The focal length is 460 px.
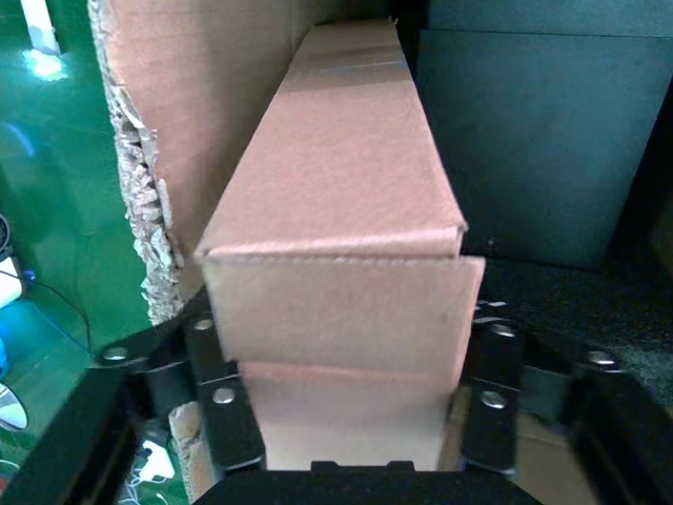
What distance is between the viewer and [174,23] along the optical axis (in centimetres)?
16.7

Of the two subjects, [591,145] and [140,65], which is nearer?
[140,65]

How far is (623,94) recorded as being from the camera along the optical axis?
12.07 inches

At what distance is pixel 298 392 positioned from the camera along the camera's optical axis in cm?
11.9

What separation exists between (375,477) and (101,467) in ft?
0.17

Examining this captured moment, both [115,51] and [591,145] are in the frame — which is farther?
[591,145]

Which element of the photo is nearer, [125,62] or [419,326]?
[419,326]

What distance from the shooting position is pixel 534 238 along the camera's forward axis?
0.38 meters

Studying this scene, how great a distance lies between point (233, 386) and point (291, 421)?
0.03m

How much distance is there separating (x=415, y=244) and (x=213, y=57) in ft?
0.49

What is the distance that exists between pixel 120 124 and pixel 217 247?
0.08m

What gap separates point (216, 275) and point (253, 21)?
0.584 ft

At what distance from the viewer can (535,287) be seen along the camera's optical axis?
36.6 cm

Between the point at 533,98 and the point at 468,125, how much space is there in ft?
0.15

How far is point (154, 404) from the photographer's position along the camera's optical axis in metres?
0.12

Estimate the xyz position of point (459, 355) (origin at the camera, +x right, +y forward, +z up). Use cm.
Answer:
(2.9, 11.0, -2.4)

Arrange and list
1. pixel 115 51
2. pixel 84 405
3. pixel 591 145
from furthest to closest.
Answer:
pixel 591 145 → pixel 115 51 → pixel 84 405

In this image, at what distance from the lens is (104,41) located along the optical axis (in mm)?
136

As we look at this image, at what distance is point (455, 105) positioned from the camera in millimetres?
342

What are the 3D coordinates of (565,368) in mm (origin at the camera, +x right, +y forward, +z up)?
(57, 117, -29)

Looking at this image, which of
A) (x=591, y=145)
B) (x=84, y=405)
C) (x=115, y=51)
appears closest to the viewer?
(x=84, y=405)

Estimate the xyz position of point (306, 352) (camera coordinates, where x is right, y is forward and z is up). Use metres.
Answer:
(-0.007, 0.111, -0.025)

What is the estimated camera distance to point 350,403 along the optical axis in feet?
0.40
